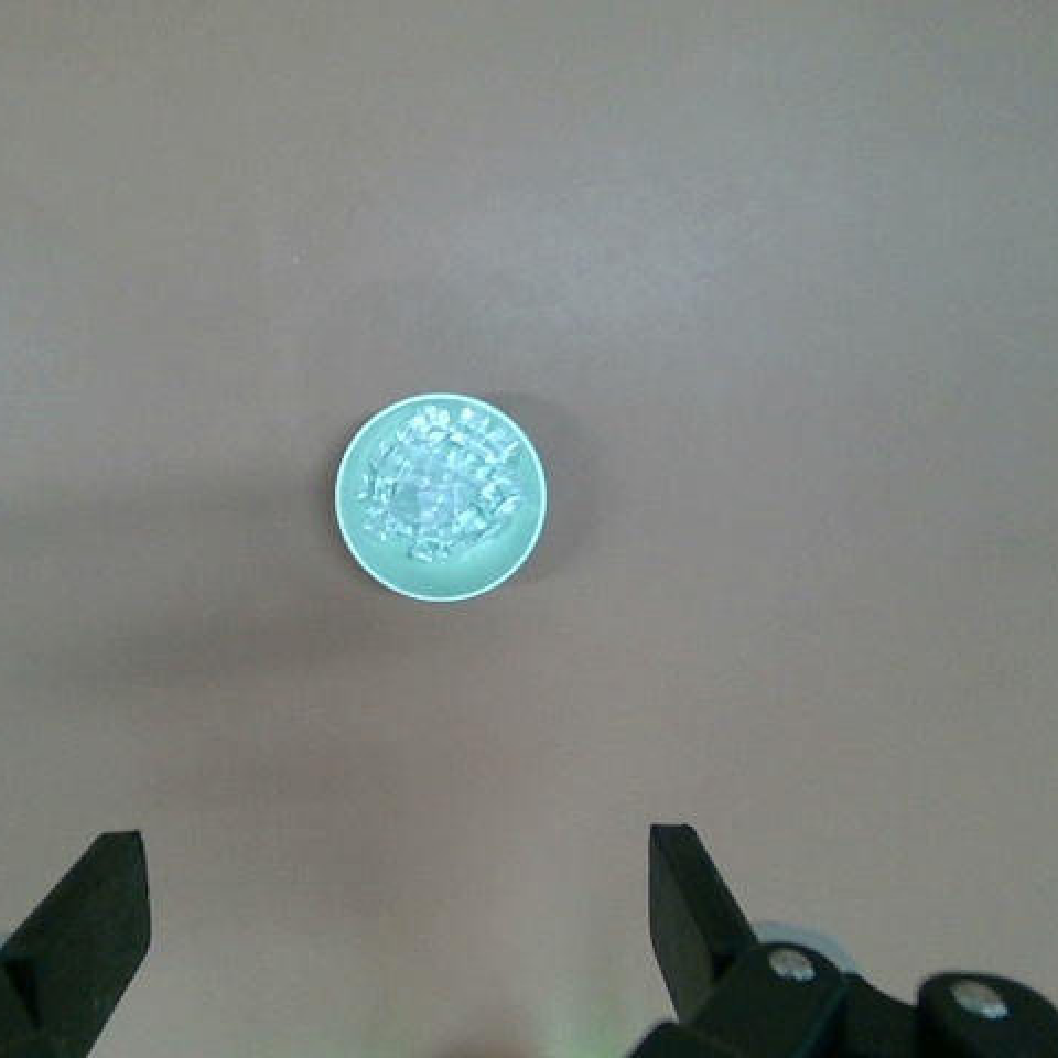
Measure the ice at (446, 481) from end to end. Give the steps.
Actual size ≈ 10.7 cm
Edges: (406, 552), (484, 414)
Size in pixels = √((484 - 406)² + (552 - 414)²) = 159 px
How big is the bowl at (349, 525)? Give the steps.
Actual size ≈ 13.8 cm
Edges: (342, 537), (538, 458)
Size in pixels = √((538 - 342)² + (537 - 458)²) = 211 px
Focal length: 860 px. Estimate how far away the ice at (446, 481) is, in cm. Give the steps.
Distance from the camera = focal length × actual size / size in pixels = 860 × 10.7 / 159 = 57.9 cm
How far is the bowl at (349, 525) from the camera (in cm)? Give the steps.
Distance from the camera = focal length × actual size / size in pixels = 860 × 13.8 / 211 = 56.2 cm
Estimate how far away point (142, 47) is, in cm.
54.1
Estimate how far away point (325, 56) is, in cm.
53.9
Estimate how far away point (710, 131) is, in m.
0.544
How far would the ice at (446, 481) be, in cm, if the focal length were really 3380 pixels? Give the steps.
Distance from the camera = focal length × actual size / size in pixels = 3380 × 10.7 / 159 = 227.5 cm
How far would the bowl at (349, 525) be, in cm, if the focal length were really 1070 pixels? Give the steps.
Distance from the camera = focal length × actual size / size in pixels = 1070 × 13.8 / 211 = 70.0 cm
